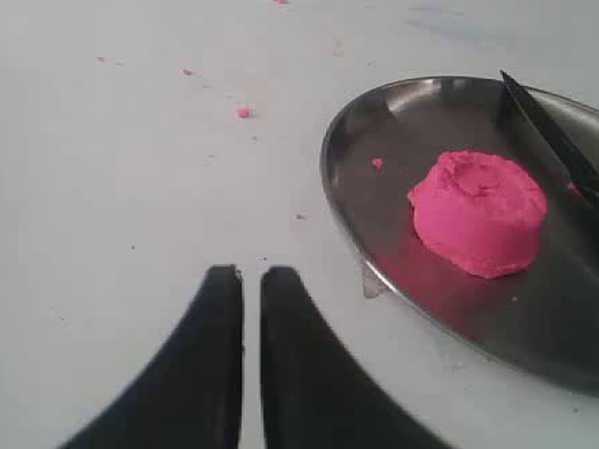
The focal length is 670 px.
Is the dough closer to the image's left edge than to its right edge? no
With the camera held level facing south, which way from centre lies the dough, east or west? west
